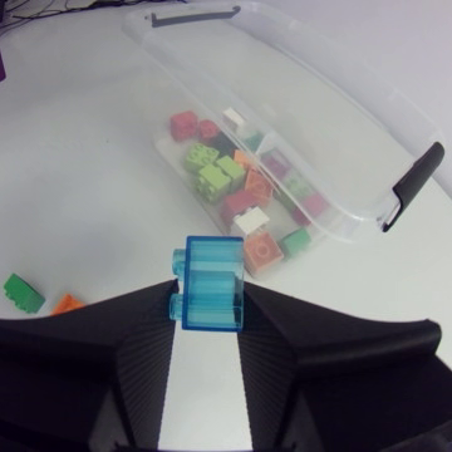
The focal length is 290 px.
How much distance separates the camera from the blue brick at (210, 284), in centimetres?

Approximately 9.3 centimetres.

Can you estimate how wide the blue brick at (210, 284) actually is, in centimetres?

Approximately 2.0 centimetres.

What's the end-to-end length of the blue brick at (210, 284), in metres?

Approximately 0.032 metres.

